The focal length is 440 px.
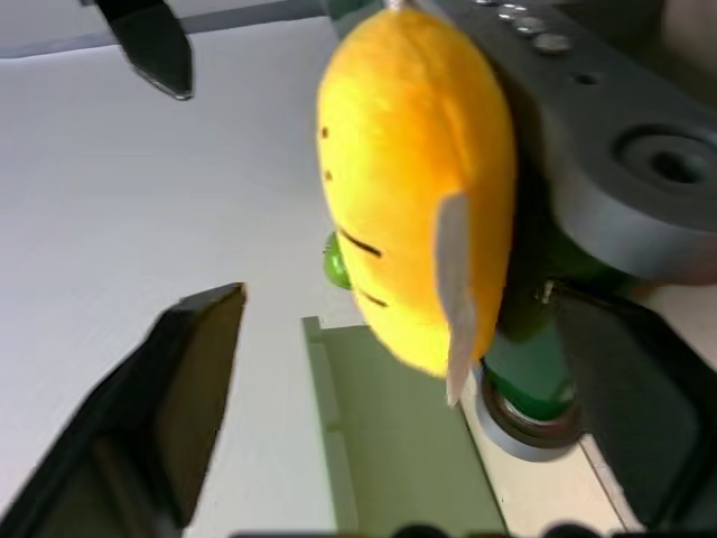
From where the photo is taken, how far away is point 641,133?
0.08m

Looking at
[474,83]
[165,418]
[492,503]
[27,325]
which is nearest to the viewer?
[165,418]

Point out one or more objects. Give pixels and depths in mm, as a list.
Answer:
- toy (415, 191): 87 mm

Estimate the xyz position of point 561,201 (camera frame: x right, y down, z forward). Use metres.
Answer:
(0.037, -0.012, 0.080)

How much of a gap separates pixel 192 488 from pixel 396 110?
0.250 ft

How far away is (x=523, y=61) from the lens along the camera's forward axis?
3.94 inches

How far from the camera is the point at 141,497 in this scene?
6.4cm

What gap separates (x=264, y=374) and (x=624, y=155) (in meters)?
0.54

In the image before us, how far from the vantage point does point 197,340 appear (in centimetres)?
7.5

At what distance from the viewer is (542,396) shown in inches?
5.51

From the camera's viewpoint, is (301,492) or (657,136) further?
(301,492)

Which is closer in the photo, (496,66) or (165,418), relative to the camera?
(165,418)

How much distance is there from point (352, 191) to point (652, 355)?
63mm

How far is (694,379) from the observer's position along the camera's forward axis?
0.06m

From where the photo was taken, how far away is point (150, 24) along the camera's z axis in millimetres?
162

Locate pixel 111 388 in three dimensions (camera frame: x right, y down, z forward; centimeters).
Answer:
(-3.7, 1.8, 6.5)

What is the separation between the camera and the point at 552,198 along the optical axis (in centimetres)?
8.4

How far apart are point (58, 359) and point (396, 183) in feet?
2.16
